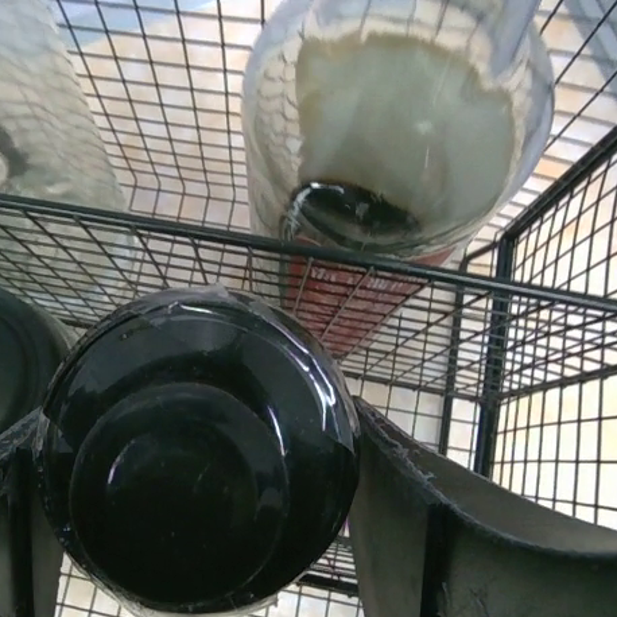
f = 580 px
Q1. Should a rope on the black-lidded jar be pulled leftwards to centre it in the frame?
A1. no

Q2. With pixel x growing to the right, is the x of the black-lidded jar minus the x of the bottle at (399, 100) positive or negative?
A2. negative

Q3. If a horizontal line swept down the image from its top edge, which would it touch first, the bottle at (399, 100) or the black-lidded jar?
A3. the bottle

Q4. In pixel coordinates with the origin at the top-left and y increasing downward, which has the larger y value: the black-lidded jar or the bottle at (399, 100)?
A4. the black-lidded jar

